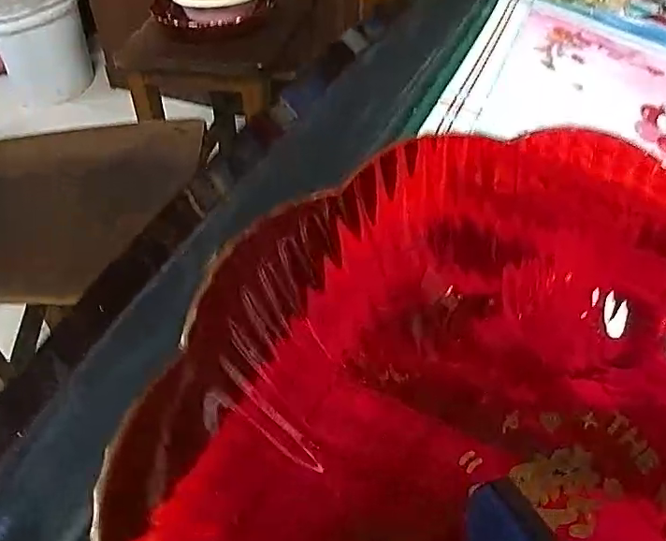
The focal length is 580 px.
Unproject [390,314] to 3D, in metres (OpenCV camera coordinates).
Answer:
(0.016, 0.012, 0.158)

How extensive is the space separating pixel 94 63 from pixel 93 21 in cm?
13.7

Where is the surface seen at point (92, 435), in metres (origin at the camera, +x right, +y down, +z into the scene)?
(-0.058, 0.040, 0.128)

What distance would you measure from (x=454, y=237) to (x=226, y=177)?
3.09 inches

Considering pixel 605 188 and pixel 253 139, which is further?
pixel 253 139

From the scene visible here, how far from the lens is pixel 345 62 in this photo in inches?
9.69

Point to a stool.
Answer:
(55, 210)

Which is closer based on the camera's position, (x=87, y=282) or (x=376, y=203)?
(x=376, y=203)

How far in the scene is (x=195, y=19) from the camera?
791 mm

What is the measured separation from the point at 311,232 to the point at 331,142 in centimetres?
8.6

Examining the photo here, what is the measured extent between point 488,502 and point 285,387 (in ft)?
0.193

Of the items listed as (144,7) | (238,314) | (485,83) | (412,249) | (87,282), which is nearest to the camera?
(238,314)

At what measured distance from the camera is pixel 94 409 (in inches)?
5.21

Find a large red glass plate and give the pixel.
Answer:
(485,416)

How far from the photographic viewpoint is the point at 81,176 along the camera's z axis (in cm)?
62.1

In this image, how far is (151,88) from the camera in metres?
0.854

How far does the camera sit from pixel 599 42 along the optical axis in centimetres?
28.8

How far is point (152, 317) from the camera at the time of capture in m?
0.152

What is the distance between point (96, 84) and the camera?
162.8 cm
